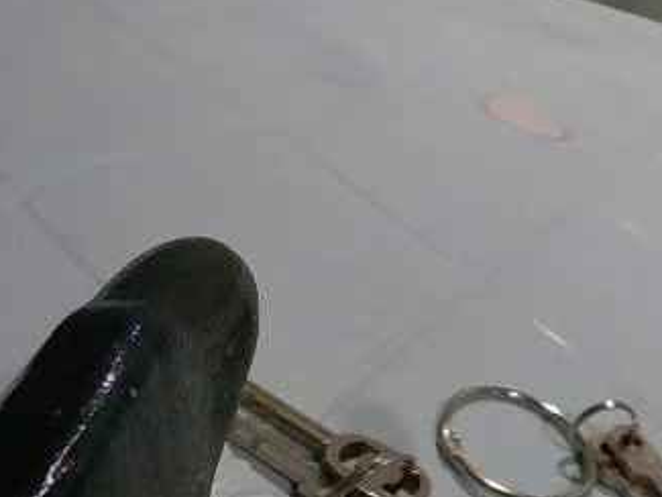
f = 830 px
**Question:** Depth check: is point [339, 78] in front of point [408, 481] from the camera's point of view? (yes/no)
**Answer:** no

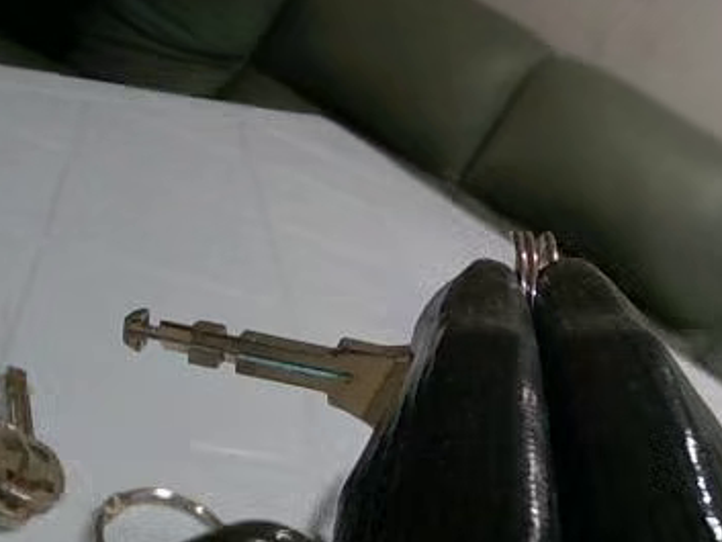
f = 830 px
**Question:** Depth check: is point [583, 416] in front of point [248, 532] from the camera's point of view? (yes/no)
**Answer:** yes

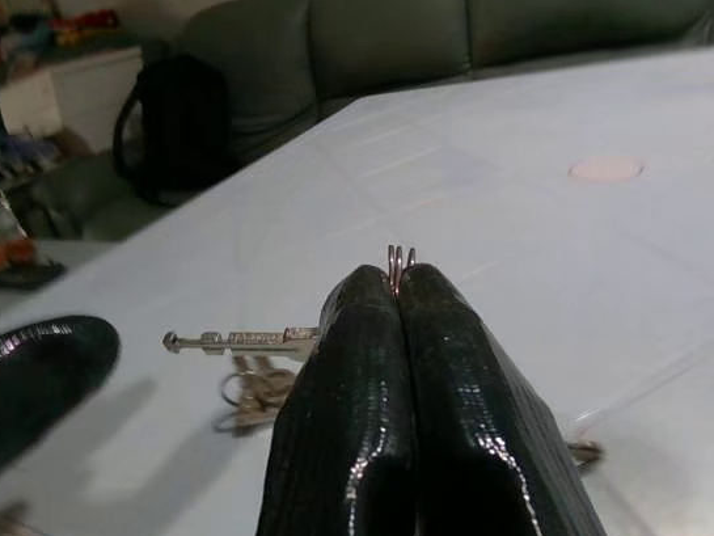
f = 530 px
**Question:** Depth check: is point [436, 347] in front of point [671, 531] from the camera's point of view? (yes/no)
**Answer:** yes

